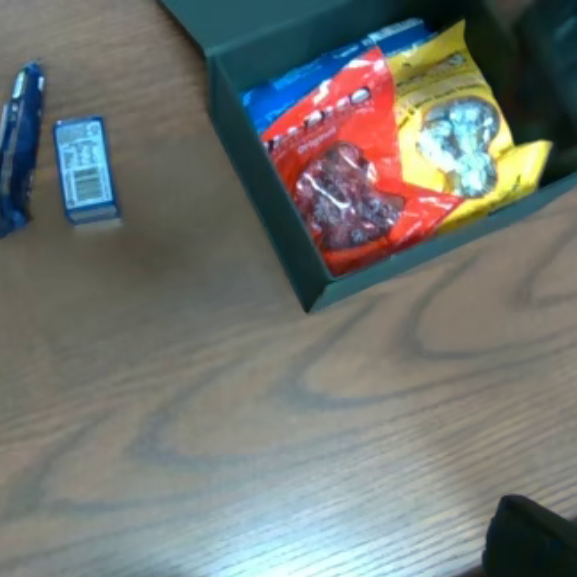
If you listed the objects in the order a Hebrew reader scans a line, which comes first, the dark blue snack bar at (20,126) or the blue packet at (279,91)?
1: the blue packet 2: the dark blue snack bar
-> 1: the blue packet
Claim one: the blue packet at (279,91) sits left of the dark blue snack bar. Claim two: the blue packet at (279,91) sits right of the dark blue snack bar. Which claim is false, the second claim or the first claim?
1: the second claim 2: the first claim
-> 2: the first claim
